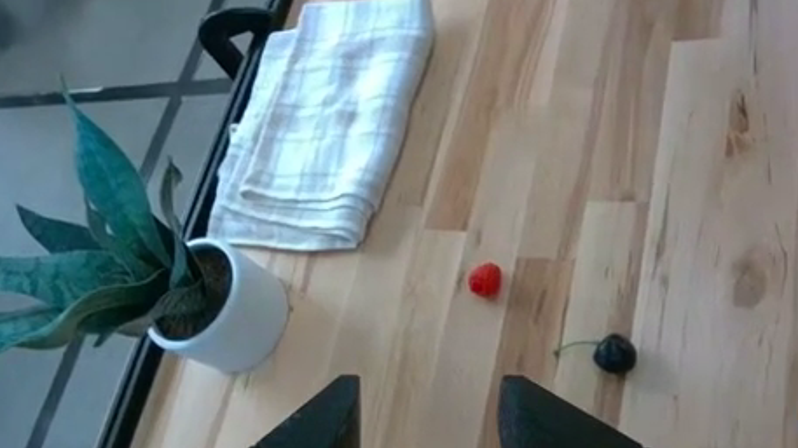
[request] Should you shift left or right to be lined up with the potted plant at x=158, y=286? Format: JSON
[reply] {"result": "left"}
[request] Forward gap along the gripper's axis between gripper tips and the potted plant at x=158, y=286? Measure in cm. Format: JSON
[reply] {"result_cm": 27.3}
